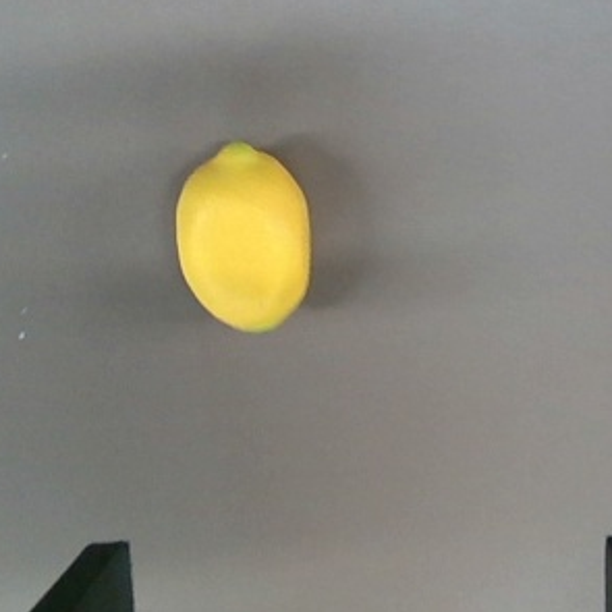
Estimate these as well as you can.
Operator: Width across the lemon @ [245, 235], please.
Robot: 62 mm
